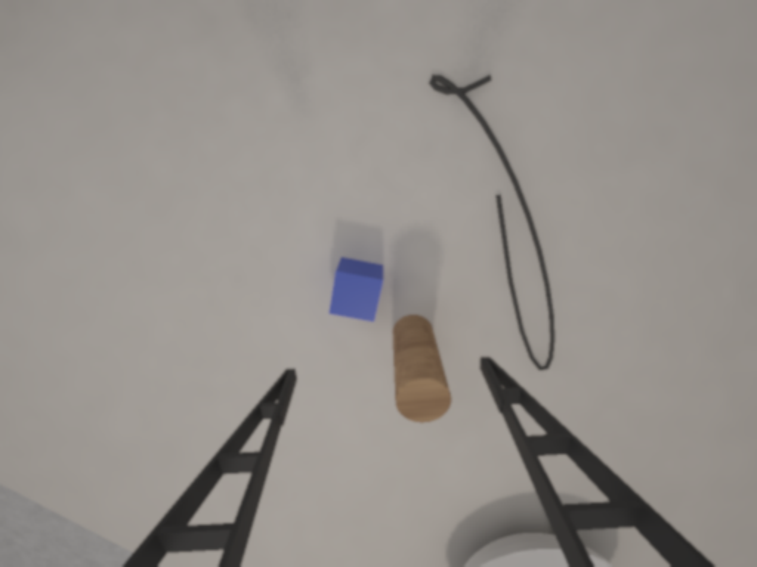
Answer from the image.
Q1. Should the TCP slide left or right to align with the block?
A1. left

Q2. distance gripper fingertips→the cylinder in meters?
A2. 0.059

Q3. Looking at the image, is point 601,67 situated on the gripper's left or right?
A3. right

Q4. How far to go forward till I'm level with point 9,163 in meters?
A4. 0.133

